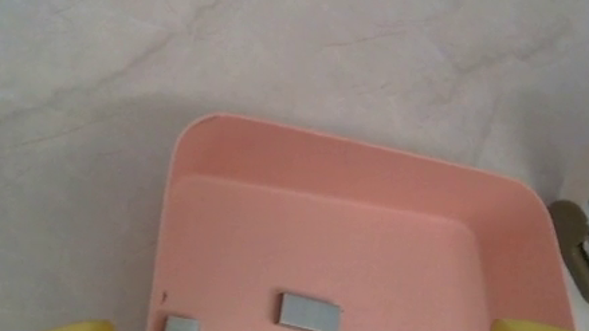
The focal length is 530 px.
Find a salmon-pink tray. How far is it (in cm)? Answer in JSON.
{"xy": [333, 154], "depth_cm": 22.0}
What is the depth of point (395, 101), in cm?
29.8
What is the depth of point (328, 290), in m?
0.23
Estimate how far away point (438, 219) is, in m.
0.27
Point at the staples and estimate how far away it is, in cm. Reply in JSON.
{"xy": [309, 315], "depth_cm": 21.6}
